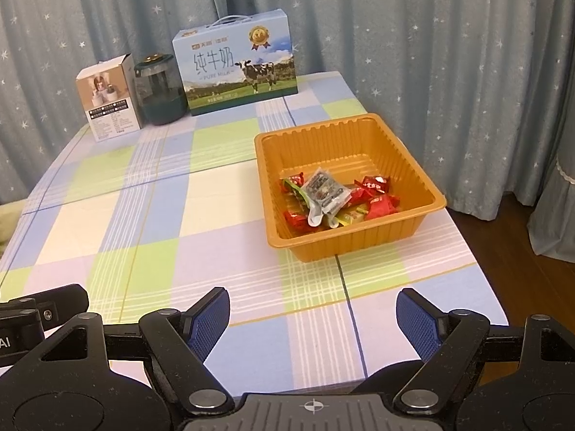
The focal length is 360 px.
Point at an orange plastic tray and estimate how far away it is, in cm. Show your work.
Pixel: (416, 175)
Edge pixels: (262, 202), (423, 170)
Size in pixels = sqrt((423 - 262)**2 + (202 - 170)**2) = 164 px
Real size ~ 21.4 cm
Distance = focal length * real size / size in pixels = 360 * 21.4 / 164 = 47.0 cm
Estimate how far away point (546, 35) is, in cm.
103.6
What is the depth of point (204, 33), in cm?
73.5
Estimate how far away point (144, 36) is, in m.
0.92
